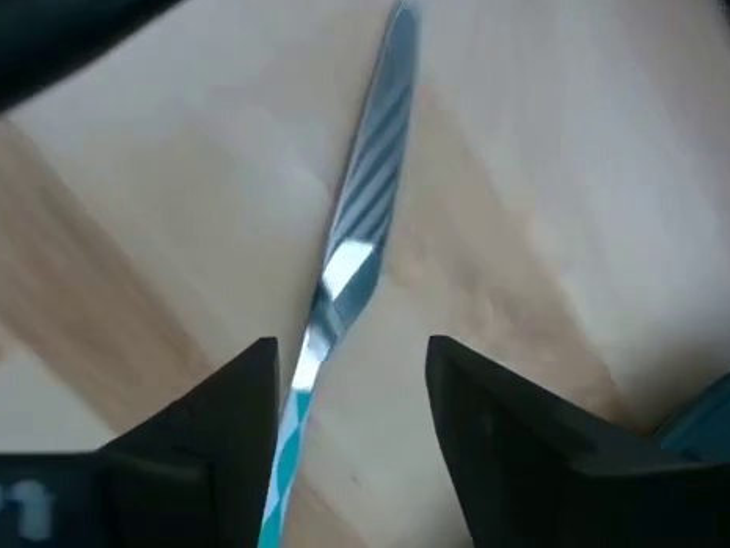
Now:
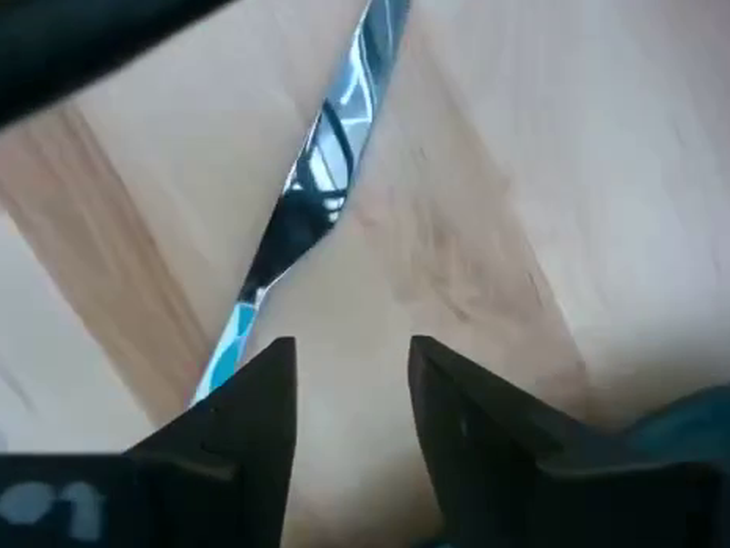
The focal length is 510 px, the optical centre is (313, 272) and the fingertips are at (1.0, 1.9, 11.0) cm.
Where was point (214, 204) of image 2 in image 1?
[251, 296]
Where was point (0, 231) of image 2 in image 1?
[17, 366]
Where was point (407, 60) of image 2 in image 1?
[419, 116]
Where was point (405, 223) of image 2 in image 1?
[437, 276]
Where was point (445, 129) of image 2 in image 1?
[461, 177]
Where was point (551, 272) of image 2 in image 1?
[571, 293]
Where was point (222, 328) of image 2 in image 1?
[280, 418]
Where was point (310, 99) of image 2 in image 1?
[331, 170]
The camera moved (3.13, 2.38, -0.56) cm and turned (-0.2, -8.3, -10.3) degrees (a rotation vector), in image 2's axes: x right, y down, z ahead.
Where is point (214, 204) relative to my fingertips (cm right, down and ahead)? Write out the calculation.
Match in image 1: (251, 296)
Lens distortion: small
Without the rotation = (251, 296) rotated by (0.2, 8.3, 10.3) degrees = (322, 289)
Disparity in x = 322 - 214 = 108 px
Pixels from centre = 322 - 313 = 9 px
Depth = (focal length * move right - pixels from centre * move ahead) / disparity = (510 * 3.13 - 9 * (-0.56)) / 108 = (1596.3 - (-5.04)) / 108 = 1601.34 / 108 = 14.8 cm
Right of the camera = (x - centre x) * depth / focal length = (214 - 313) * 14.8 / 510 = -2.9 cm
Down from the camera = (y - centre y) * depth / focal length = (204 - 272) * 14.8 / 510 = -2.0 cm
From the fingertips = (right, down, depth) - fingertips = (-2.9, -2.0, 14.8) - (1.0, 1.9, 11.0) = (-3.9, -3.9, 3.8) cm
Between the fingers? no
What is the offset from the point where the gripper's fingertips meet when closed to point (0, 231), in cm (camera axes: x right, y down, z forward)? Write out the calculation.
Match in image 1: (17, 366)
Lens distortion: small
Without the rotation = (17, 366) rotated by (0.2, 8.3, 10.3) degrees = (98, 313)
Disparity in x = 98 - 0 = 98 px
Pixels from centre = 98 - 313 = -215 px
Depth = (focal length * move right - pixels from centre * move ahead) / disparity = (510 * 3.13 - (-215) * (-0.56)) / 98 = (1596.3 - 120.4) / 98 = 1475.9 / 98 = 15.1 cm
Right of the camera = (x - centre x) * depth / focal length = (0 - 313) * 15.1 / 510 = -9.3 cm
Down from the camera = (y - centre y) * depth / focal length = (231 - 272) * 15.1 / 510 = -1.2 cm
From the fingertips = (right, down, depth) - fingertips = (-9.3, -1.2, 15.1) - (1.0, 1.9, 11.0) = (-10.3, -3.1, 4.1) cm
Between the fingers? no
